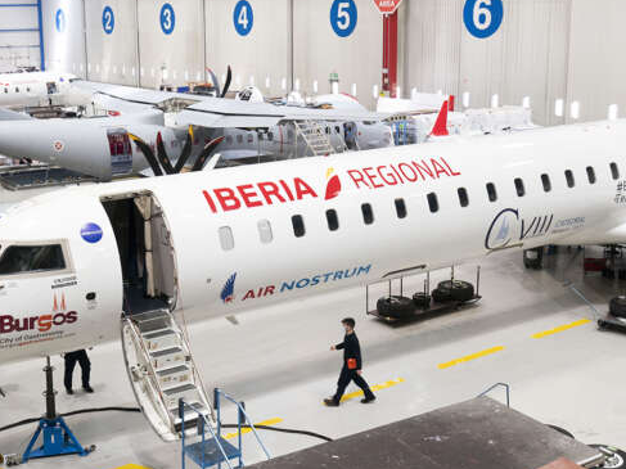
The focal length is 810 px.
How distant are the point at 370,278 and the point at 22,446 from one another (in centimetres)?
757

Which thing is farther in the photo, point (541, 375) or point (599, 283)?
point (599, 283)

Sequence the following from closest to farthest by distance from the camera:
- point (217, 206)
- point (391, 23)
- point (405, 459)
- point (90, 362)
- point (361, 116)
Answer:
point (405, 459), point (217, 206), point (90, 362), point (361, 116), point (391, 23)

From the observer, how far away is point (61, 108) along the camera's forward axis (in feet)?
190

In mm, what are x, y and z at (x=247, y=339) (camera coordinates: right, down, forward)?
(-1596, 2504, 19494)

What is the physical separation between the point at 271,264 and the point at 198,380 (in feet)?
8.68

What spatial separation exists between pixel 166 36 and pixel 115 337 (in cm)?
5749

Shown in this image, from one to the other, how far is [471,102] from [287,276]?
30.4 metres

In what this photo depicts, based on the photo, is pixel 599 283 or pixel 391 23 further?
pixel 391 23

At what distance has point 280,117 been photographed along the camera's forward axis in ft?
102

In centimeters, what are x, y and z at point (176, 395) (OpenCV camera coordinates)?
(-229, 268, 1354)

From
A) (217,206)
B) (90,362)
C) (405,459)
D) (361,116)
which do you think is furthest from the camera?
(361,116)

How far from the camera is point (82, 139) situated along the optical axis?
30.8m

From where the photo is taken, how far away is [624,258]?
25.4 m

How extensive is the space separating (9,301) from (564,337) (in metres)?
13.1

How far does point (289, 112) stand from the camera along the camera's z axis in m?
32.9

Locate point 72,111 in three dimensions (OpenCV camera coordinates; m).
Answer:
(-18.00, -9.23, 58.65)

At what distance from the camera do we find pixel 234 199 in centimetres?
1511

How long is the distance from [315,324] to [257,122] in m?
12.5

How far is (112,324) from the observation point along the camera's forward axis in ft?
45.9

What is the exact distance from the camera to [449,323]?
2090 centimetres

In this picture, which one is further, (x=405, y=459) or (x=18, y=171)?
(x=18, y=171)

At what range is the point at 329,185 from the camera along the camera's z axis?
641 inches
